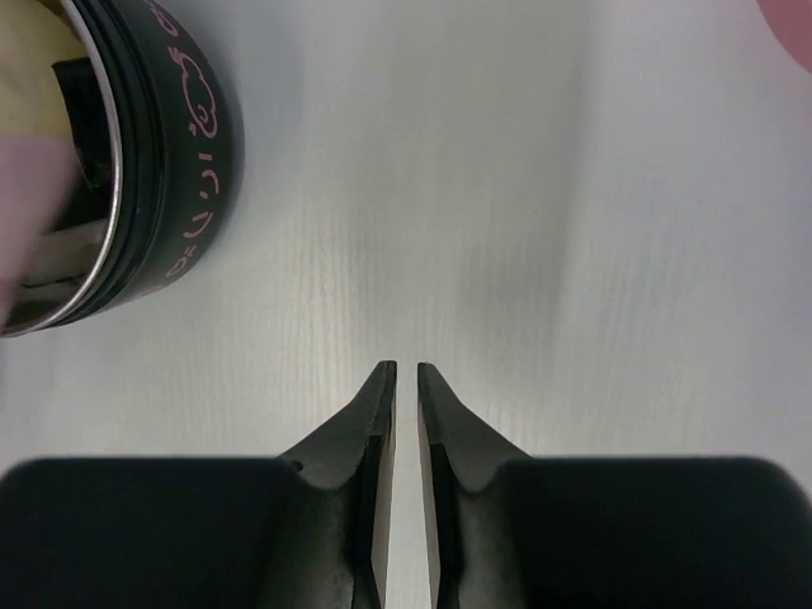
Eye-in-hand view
<question>Teleop check — nudging the hand 96 mm forward, would it still be short of the pink lid seen at (x=791, y=26)?</question>
<answer>no</answer>
<question>Does aligning the hand with the pink lid seen at (x=791, y=26) involve moving right?</question>
<answer>yes</answer>
